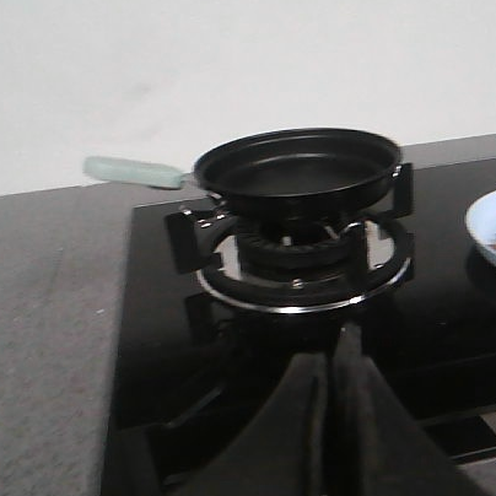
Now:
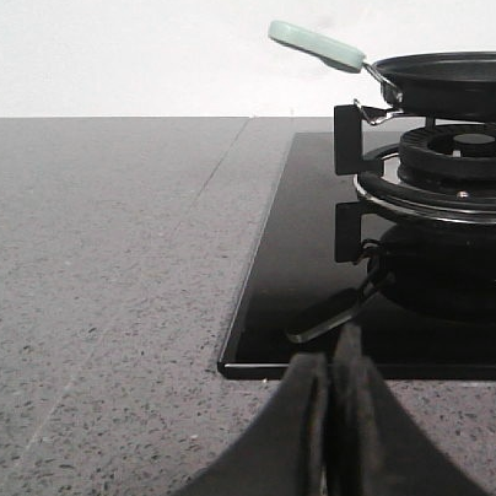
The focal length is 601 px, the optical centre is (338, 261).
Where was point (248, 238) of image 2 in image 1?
[102, 362]
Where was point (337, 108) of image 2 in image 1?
[167, 217]
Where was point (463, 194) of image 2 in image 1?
[296, 282]
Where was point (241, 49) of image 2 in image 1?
[61, 122]
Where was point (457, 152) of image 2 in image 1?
[286, 239]
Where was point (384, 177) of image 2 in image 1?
[225, 268]
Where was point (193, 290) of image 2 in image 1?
[56, 442]
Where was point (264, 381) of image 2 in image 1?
out of view
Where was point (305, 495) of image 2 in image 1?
on the gripper
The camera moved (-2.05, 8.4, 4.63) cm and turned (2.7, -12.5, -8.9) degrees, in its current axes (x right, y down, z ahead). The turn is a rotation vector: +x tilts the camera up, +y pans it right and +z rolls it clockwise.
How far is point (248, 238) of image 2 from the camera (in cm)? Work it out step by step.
In image 1: (102, 362)
Lens distortion: small
With the camera's turn undone = (102, 362) rotated by (-2.7, 12.5, 8.9) degrees = (228, 358)
Shift in y = 358 - 238 = 120 px
Pixels from centre = 358 - 261 = 97 px
Depth = (focal length * move down - pixels from centre * move ahead) / shift = (601 * 8.4 - 97 * 4.63) / 120 = (5048.4 - 449.11) / 120 = 4599.29 / 120 = 38.3 cm
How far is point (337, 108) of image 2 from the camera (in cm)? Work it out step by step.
In image 1: (167, 217)
Lens distortion: small
With the camera's turn undone = (167, 217) rotated by (-2.7, 12.5, 8.9) degrees = (309, 231)
Shift in y = 231 - 108 = 123 px
Pixels from centre = 231 - 261 = -30 px
Depth = (focal length * move down - pixels from centre * move ahead) / shift = (601 * 8.4 - (-30) * 4.63) / 123 = (5048.4 - (-138.9)) / 123 = 5187.3 / 123 = 42.2 cm
